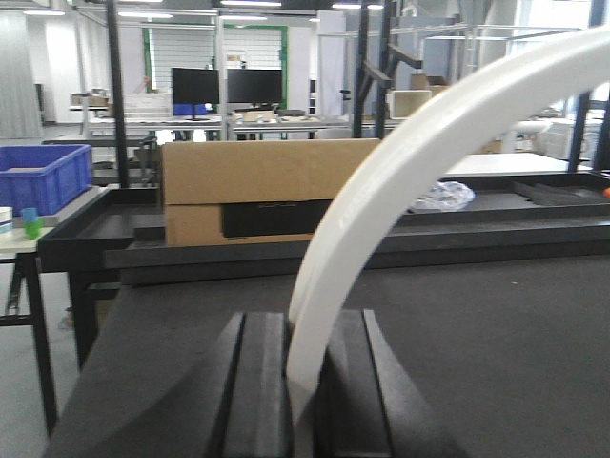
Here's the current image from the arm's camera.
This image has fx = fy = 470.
Is distance camera to the blue bin at (43,176) smaller than 2400 millimeters?
(1) No (2) Yes
2
is the camera less than 110 millimeters away from the PVC pipe at (381,182)
(1) Yes (2) No
1
Tell me the distance between the camera and pixel (160,440).
(1) 67 millimeters (2) 32 millimeters
1
How far does the camera sit from pixel (116,426)?
(1) 55 millimeters (2) 258 millimeters (3) 558 millimeters (4) 119 millimeters
3
Any idea how far pixel (91,333) is from the blue bin at (43,176)?
(1) 716 millimeters (2) 487 millimeters
2
Which one is more distant from the lens: pixel (344,210) or pixel (458,339)?
(1) pixel (458,339) (2) pixel (344,210)
1
Estimate how far pixel (344,210) lies from the PVC pipe at (381,182) in the physical scene. Roughly is fine.
9 millimeters.
Depth estimate for pixel (254,375), please.
(1) 164 millimeters (2) 83 millimeters (3) 636 millimeters (4) 323 millimeters
2
